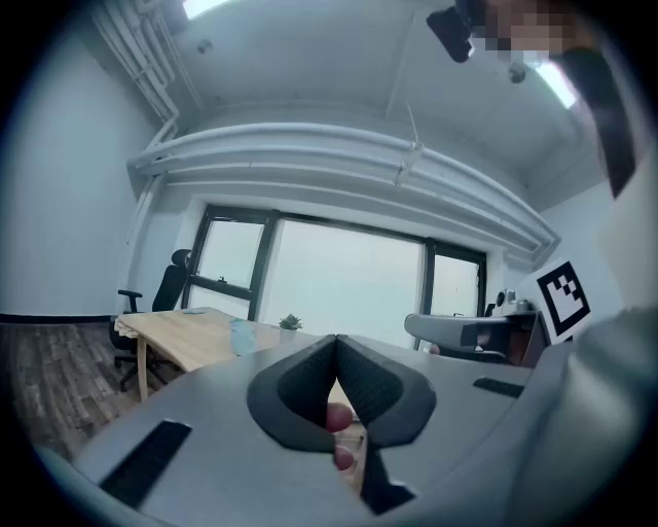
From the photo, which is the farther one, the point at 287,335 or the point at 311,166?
the point at 311,166

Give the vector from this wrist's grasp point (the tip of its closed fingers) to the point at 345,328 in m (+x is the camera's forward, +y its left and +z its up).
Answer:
(1.301, -0.122, -0.589)

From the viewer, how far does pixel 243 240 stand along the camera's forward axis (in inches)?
59.57

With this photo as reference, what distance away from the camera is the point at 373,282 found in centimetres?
149.5

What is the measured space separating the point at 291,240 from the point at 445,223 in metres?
1.541

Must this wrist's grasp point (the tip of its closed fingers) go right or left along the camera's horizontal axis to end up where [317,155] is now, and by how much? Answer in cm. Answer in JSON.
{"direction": "left", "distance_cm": 11.6}

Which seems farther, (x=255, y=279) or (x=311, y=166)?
(x=255, y=279)

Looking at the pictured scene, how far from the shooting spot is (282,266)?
1.510m

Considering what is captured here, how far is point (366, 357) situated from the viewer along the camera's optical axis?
0.075 meters

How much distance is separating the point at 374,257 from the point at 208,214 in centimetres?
196.2

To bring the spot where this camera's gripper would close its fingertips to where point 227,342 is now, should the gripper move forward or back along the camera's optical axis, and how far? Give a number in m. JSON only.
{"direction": "forward", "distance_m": 0.525}

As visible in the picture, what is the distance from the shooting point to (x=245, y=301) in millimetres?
1389

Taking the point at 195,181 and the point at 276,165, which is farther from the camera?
the point at 195,181

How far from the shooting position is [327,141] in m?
0.842

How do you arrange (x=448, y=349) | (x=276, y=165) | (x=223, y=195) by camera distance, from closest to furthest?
(x=448, y=349), (x=276, y=165), (x=223, y=195)

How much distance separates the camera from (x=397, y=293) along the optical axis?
4.852 ft

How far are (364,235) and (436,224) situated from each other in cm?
70.9

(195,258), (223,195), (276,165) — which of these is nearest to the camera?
(276,165)

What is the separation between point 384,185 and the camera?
122.2cm

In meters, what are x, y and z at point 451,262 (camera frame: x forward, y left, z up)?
(1.510, -1.356, -0.014)

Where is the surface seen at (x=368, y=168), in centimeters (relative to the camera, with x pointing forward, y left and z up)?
(101.2, -26.2, 67.9)

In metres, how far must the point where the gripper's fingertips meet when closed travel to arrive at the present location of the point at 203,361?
0.661

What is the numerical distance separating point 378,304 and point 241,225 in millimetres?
1663

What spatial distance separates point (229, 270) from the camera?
147.3cm

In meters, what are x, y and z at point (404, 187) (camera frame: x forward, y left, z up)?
(1.178, -0.613, 0.629)

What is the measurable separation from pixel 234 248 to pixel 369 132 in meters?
1.603

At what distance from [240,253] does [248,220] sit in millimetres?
363
